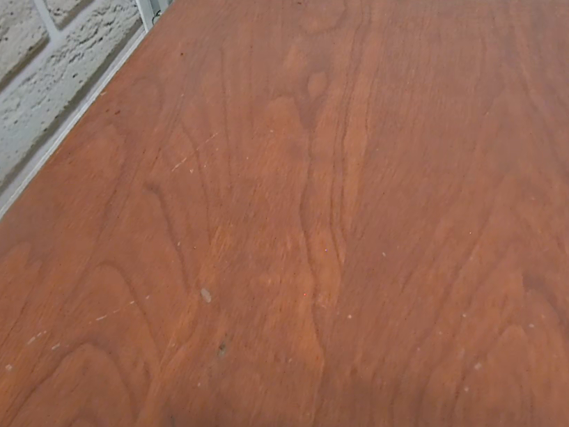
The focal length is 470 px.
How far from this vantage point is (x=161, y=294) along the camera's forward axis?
0.214m

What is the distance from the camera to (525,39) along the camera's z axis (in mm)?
314

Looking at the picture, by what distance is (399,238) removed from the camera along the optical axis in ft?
0.713

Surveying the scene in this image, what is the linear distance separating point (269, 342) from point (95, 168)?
158mm

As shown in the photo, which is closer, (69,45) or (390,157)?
(390,157)

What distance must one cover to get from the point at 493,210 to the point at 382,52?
0.481 ft

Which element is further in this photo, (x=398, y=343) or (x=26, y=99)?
(x=26, y=99)

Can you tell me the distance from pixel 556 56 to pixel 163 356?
28.6 cm

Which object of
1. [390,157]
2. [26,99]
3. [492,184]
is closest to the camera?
[492,184]

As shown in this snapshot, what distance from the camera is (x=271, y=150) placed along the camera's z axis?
0.887ft

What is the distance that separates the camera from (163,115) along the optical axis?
1.008 ft

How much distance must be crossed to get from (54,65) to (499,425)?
1.142ft

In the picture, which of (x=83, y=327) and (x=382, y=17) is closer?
(x=83, y=327)

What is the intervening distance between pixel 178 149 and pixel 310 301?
0.432 ft

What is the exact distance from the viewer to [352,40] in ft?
1.110

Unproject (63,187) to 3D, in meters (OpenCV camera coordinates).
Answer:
(-0.128, -0.013, 0.273)

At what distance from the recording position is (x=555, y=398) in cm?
16.3

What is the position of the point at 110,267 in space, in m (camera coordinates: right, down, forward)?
(-0.085, 0.025, 0.229)

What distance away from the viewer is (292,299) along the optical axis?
0.202 meters

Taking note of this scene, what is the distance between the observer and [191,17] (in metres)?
0.392

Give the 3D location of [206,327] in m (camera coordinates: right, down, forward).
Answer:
(-0.033, 0.046, 0.199)

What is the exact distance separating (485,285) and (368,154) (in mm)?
94

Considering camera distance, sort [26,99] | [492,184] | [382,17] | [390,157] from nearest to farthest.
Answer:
[492,184], [390,157], [26,99], [382,17]
